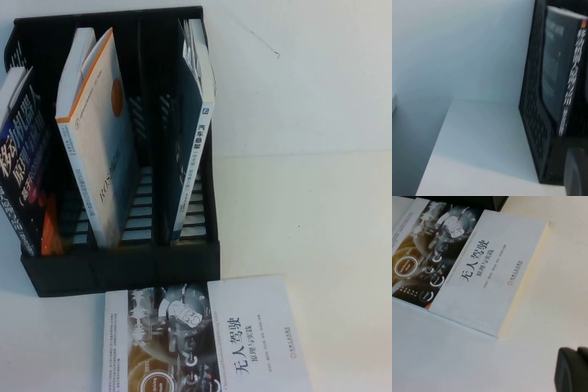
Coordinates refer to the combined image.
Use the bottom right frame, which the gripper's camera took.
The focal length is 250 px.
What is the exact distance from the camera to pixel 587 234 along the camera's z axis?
0.35 m

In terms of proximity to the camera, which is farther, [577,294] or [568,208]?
[568,208]

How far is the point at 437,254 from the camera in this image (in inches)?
14.94

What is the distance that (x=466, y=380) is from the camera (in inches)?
11.47

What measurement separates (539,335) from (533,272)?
8.9cm

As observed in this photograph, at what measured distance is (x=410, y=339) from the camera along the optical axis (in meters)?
0.33

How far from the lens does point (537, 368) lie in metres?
0.28

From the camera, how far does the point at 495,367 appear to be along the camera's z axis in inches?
11.49

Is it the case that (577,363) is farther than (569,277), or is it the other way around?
(569,277)

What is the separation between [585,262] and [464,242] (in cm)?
17.3

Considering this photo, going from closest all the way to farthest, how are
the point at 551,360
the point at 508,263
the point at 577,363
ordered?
1. the point at 577,363
2. the point at 551,360
3. the point at 508,263

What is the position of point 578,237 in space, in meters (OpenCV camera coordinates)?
(0.120, -0.077, 0.351)

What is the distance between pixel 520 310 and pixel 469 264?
0.10 m

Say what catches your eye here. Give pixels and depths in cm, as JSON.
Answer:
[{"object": "photo-cover book", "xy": [468, 265], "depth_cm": 35.9}]

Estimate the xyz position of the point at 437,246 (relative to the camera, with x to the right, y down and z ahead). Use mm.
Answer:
(-82, -74, 387)

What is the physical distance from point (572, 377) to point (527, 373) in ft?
0.67

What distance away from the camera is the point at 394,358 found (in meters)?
0.32

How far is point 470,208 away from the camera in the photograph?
0.41m
